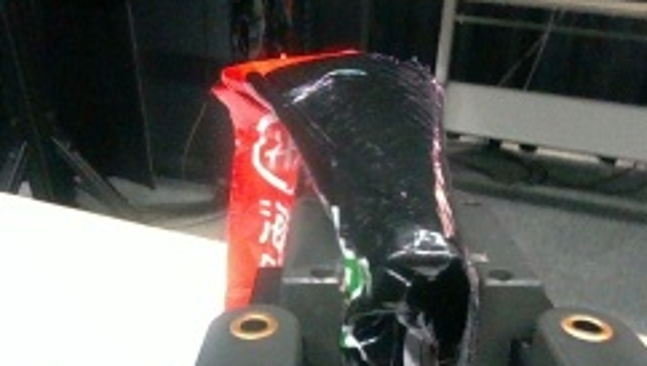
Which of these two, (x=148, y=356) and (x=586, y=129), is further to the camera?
(x=586, y=129)

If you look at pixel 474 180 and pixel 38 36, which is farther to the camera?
pixel 474 180

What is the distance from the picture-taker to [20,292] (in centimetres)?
49.1

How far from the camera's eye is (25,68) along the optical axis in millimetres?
1500

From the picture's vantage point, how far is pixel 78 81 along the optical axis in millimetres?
1682

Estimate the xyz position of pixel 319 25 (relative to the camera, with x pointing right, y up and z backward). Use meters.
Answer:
(-0.015, 0.596, -2.233)

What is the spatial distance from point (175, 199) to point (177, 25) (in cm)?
54.3

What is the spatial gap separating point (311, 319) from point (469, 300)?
0.076 feet

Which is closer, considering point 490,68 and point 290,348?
point 290,348

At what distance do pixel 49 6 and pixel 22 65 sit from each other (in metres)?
0.195

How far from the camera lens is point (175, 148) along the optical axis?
1.790 meters

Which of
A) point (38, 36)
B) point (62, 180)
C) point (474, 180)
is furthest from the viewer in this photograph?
point (474, 180)

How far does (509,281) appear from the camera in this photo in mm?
79

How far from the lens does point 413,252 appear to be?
0.084 meters

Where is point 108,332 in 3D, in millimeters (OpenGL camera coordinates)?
(-168, -117, -449)

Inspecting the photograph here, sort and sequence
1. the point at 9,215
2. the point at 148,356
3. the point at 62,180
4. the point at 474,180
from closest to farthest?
the point at 148,356
the point at 9,215
the point at 62,180
the point at 474,180

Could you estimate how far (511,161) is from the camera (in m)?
2.160

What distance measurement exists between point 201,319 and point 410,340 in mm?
406

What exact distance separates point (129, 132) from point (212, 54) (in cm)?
35.7

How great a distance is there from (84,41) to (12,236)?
1201 millimetres

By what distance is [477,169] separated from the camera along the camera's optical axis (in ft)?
6.998

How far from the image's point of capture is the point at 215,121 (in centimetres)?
173.9

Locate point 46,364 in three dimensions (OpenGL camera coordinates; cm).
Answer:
(-20.2, -13.3, -41.9)
